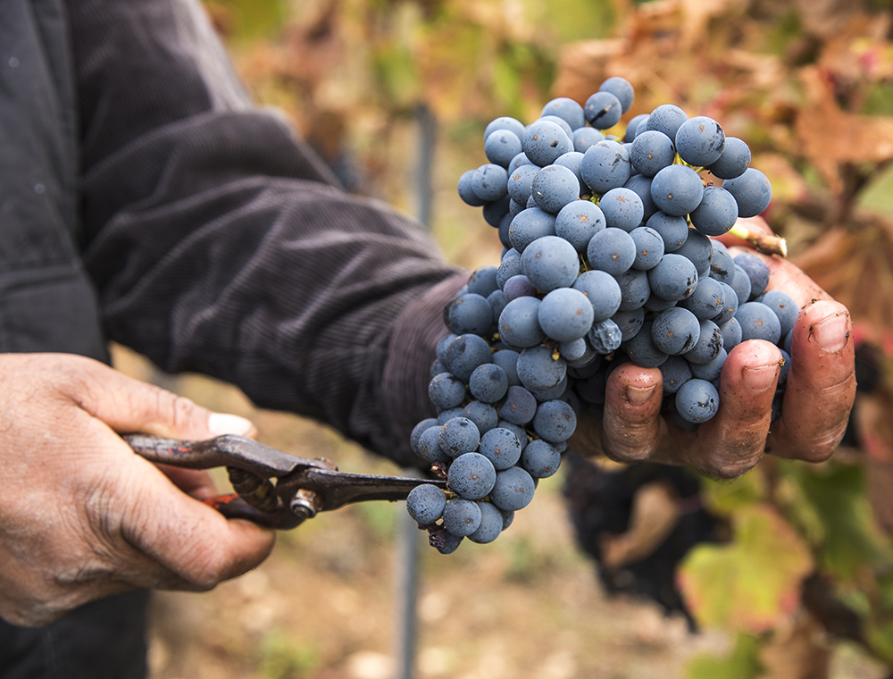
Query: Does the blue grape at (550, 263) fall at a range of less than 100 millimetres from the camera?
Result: no
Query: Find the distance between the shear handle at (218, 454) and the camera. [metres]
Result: 0.306 metres
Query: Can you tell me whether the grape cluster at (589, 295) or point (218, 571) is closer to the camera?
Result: the grape cluster at (589, 295)
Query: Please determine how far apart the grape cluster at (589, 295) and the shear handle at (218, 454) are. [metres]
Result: 0.125 metres
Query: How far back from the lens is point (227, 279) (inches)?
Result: 16.9 inches
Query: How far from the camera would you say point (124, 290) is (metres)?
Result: 0.452 metres
